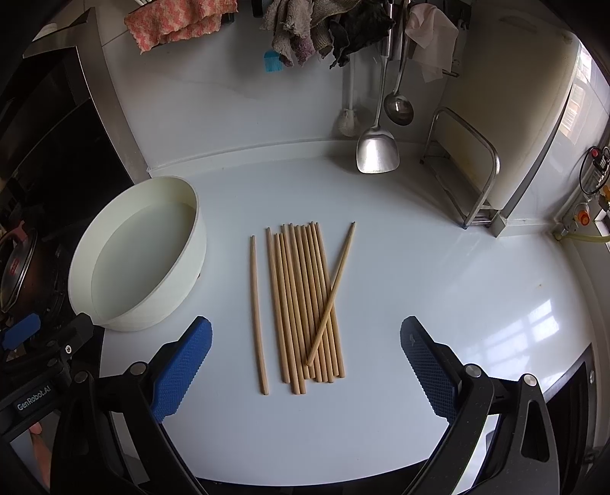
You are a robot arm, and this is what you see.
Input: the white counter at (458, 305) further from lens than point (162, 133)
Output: no
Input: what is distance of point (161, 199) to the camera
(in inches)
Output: 15.1 in
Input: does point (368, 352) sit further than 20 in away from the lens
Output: no
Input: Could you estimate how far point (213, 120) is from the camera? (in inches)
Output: 15.4 in
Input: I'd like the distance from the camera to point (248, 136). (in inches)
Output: 17.3 in
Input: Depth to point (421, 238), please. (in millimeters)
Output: 360 mm
